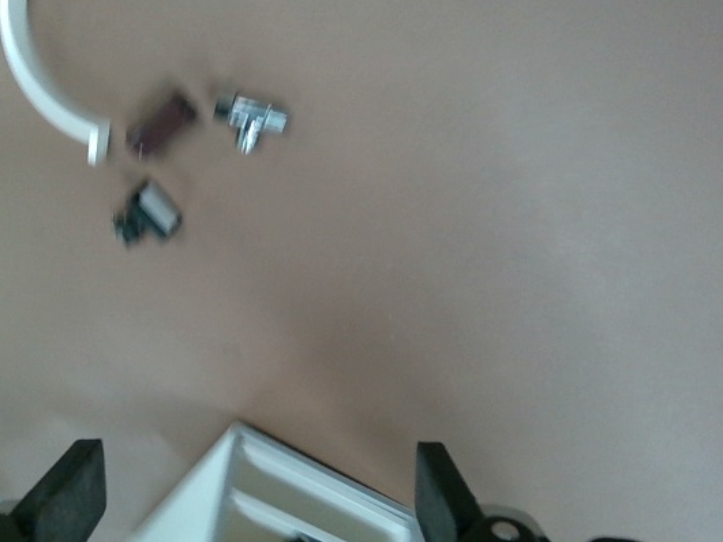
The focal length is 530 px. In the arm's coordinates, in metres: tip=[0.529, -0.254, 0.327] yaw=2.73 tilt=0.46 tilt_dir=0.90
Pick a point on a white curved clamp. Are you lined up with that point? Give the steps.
White curved clamp: pixel (90, 129)
Where the gripper would land: (326, 146)
Error right in the image ≈ -0.202 m
Error up in the image ≈ 0.016 m
Image right, in the arm's axes = (cos(yaw), sin(yaw)) = (cos(2.73), sin(2.73)) = (-0.916, 0.400)
Image up, in the arm's axes = (-sin(yaw), cos(yaw)) = (-0.400, -0.916)
Move = error right × image right + error up × image up = -0.202 × (-0.916, 0.400) + 0.016 × (-0.400, -0.916) = (0.179, -0.095) m
Target = tip + move = (0.529, -0.254) + (0.179, -0.095) = (0.708, -0.349) m
Distance to move = √(0.179² + (-0.095)²) = 0.203 m
Lined up (within 0.02 m)? 0.203 ≥ 0.02, so no
